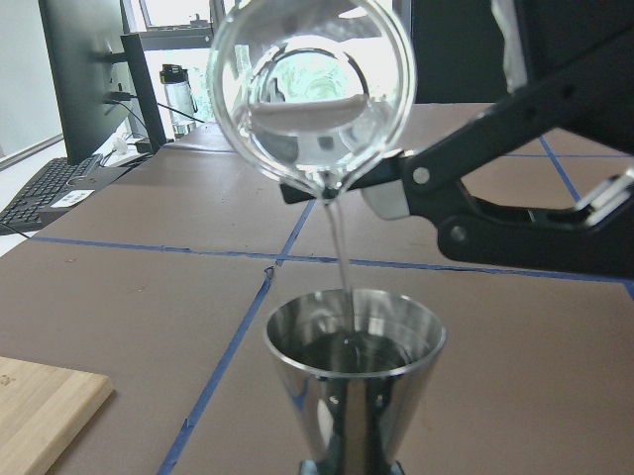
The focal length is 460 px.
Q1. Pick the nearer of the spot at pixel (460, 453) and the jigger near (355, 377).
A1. jigger near (355, 377)

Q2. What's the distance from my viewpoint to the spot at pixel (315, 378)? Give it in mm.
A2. 162

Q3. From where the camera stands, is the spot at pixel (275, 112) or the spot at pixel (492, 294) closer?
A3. spot at pixel (275, 112)

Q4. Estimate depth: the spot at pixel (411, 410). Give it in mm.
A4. 184

